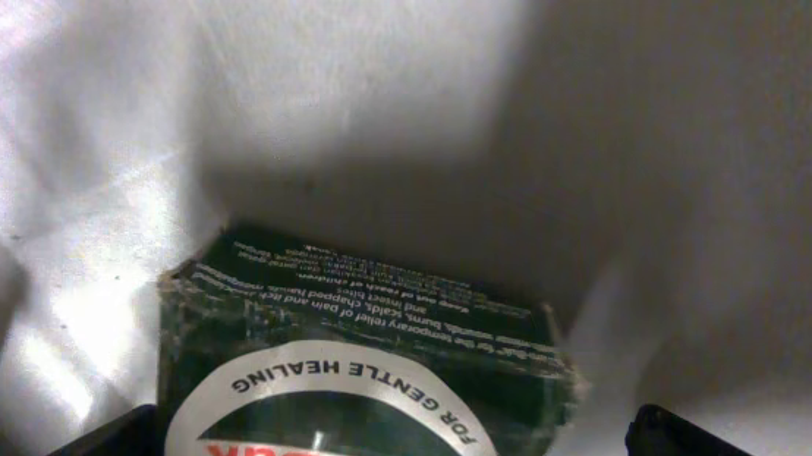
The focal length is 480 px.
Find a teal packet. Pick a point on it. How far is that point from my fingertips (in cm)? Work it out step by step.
Where the fingertips would meet: pixel (388, 433), depth ≈ 9.5 cm
Teal packet: pixel (368, 383), depth ≈ 7.1 cm
Forward = object depth - fingertip depth = 7.1 - 9.5 = -2.4 cm
Right of the fingertips ≈ -0.3 cm
Down from the fingertips ≈ -1.6 cm
Distance = √(forward² + right² + down²) = √((-2.4)² + (-0.3)² + (-1.6)²) = 2.9 cm
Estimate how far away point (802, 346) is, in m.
0.095
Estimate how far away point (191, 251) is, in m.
0.089
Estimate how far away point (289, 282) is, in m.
0.074
